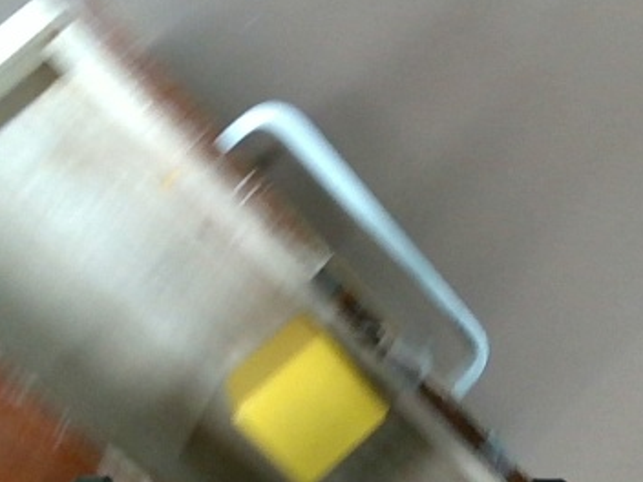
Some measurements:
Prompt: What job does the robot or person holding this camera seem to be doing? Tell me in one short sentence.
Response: It seems to be putting a yellow block into an open drawer or taking it out.

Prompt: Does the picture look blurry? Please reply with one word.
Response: Yes

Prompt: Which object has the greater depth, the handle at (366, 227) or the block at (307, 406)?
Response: The handle.

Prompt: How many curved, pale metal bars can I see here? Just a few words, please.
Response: Just one

